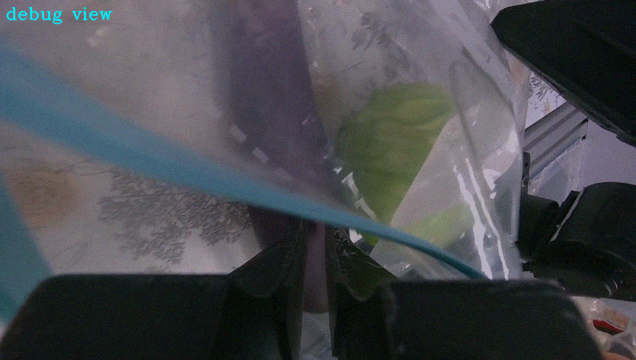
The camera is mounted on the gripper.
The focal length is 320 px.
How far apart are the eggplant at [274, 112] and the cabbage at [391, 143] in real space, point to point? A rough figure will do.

About 0.07 m

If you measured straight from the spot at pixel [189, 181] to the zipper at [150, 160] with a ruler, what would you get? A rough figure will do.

About 0.02 m

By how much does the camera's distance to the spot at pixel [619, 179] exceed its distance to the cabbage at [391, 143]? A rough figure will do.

About 0.33 m

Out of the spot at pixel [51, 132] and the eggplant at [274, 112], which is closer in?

The spot at pixel [51, 132]

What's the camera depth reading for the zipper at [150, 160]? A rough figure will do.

About 0.15 m

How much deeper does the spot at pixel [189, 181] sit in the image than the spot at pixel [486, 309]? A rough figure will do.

About 0.13 m

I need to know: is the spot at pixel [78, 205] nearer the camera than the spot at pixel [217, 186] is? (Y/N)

Y

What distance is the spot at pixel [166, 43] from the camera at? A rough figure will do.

About 0.15 m

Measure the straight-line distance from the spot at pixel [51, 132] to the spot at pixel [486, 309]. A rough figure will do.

About 0.16 m

